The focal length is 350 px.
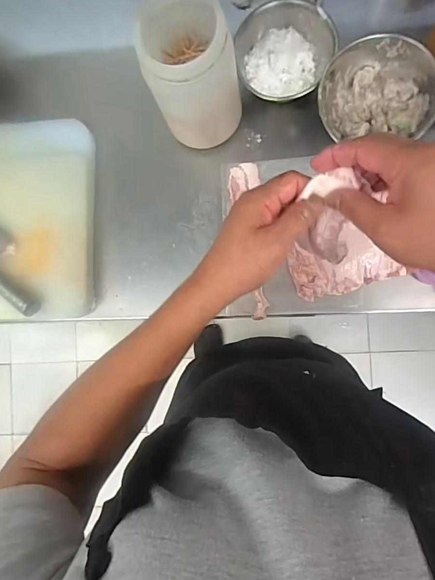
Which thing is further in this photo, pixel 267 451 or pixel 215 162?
pixel 215 162

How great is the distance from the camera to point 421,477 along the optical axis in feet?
0.773

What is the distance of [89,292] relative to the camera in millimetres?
615

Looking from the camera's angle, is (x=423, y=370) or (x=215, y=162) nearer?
(x=215, y=162)

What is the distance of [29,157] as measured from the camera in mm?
638

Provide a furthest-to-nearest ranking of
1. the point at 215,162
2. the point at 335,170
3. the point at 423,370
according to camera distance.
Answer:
the point at 423,370
the point at 215,162
the point at 335,170

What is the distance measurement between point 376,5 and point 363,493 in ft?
2.522

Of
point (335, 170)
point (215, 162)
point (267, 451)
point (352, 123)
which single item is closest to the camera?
point (267, 451)

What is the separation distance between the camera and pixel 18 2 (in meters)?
0.725

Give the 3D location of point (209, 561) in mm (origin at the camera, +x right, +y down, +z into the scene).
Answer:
(-4, 143, 179)

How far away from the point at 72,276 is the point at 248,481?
1.592 ft

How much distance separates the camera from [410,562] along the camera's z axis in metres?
0.174

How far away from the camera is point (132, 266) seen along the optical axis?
2.032ft

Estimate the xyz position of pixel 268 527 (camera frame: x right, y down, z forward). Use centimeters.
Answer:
(3.0, 13.9, 19.8)

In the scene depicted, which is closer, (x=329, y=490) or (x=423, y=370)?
(x=329, y=490)

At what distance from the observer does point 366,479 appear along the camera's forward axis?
0.225 m

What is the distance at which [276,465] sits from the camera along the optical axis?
242 mm

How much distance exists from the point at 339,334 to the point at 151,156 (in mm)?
1016

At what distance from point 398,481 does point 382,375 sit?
1151mm

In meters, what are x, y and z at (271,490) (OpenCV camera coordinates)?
(0.034, 0.127, 0.216)

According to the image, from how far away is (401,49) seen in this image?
529 millimetres

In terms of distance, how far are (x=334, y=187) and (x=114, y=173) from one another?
1.432ft

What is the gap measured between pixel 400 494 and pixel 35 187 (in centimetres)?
67.1
